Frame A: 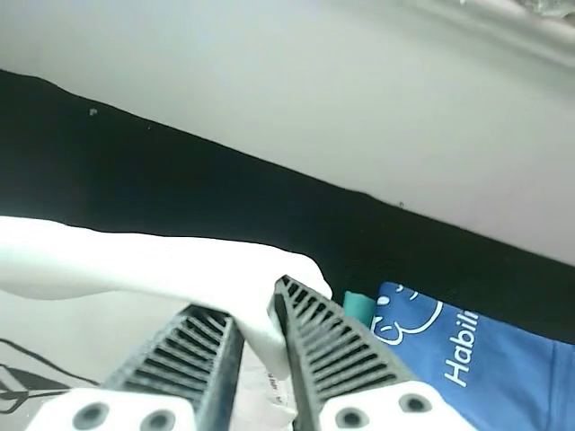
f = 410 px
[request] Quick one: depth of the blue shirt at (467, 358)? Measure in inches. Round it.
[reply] 15 inches, roughly.
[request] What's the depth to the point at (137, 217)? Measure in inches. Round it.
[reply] Close to 17 inches.
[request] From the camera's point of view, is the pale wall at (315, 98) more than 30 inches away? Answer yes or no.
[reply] No
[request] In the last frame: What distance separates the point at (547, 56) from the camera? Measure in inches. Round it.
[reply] Close to 15 inches.
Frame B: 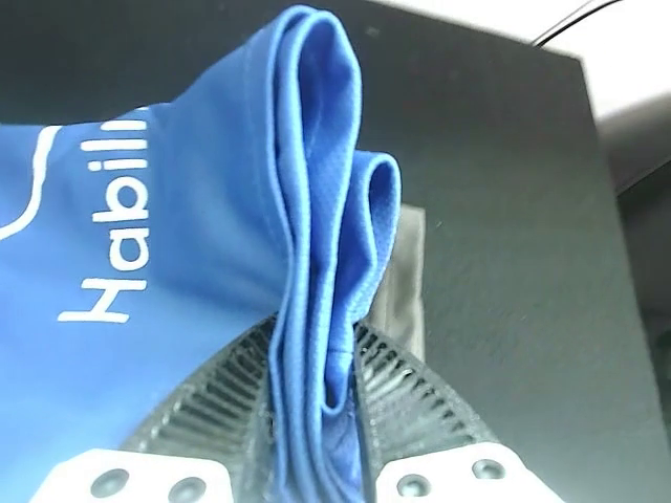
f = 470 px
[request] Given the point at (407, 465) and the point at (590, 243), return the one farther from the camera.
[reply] The point at (590, 243) is the farther one.
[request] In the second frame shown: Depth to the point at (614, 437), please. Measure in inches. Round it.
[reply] 13 inches.
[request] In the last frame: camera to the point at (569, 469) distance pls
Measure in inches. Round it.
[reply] The point at (569, 469) sits about 12 inches away.
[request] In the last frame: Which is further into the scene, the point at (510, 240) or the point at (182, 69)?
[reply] It would be the point at (510, 240).
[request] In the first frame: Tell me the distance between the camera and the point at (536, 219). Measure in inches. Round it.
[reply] Somewhere near 21 inches.
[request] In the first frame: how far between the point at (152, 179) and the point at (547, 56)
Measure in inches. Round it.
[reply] My estimate is 17 inches.
